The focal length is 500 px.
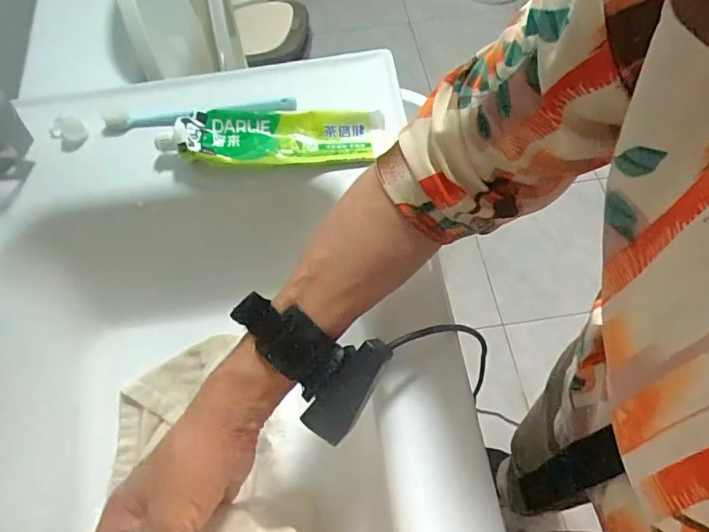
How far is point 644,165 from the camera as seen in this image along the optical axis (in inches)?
8.06

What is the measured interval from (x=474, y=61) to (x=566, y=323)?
115.6 cm

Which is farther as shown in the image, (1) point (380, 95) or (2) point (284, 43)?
(2) point (284, 43)

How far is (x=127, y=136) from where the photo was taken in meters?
0.463

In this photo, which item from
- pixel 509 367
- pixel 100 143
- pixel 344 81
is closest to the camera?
pixel 100 143

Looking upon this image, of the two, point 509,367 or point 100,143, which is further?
point 509,367

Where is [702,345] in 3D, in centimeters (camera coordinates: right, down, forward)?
(13.4, 3.1, 19.1)

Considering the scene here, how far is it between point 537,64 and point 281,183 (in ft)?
0.871

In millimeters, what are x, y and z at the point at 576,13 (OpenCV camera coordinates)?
(87, -99, 196)

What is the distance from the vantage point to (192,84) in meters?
0.483

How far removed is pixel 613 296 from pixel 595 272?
3.676ft

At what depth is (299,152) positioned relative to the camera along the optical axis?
1.450 feet

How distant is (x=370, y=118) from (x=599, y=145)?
257mm

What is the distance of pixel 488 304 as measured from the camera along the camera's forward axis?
1.275m

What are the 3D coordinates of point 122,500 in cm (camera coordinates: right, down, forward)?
(-13.4, 13.6, 28.8)

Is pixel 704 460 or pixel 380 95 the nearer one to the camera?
pixel 704 460

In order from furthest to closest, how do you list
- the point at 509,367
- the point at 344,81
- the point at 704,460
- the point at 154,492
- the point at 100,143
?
the point at 509,367 → the point at 344,81 → the point at 100,143 → the point at 154,492 → the point at 704,460

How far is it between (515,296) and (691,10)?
113.9 cm

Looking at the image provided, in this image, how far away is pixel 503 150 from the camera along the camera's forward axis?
26.2 cm

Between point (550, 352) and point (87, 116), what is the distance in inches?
45.41

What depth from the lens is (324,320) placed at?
308mm

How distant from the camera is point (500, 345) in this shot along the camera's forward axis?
4.148 feet

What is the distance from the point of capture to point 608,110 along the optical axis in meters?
0.217
